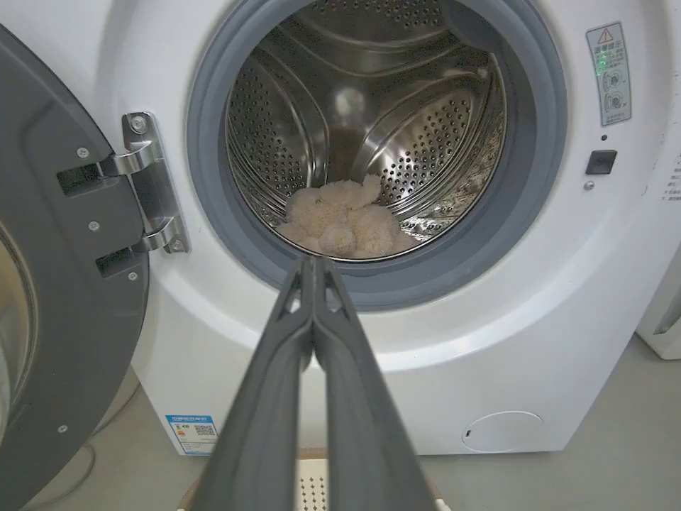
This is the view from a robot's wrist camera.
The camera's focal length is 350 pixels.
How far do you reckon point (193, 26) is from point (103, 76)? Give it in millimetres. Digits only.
83
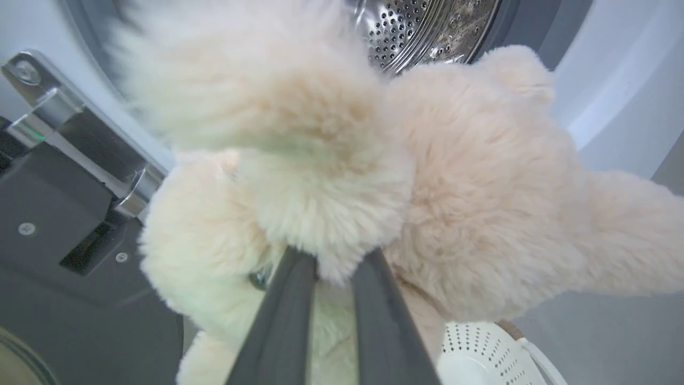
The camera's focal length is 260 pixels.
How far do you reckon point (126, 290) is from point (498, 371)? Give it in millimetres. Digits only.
452
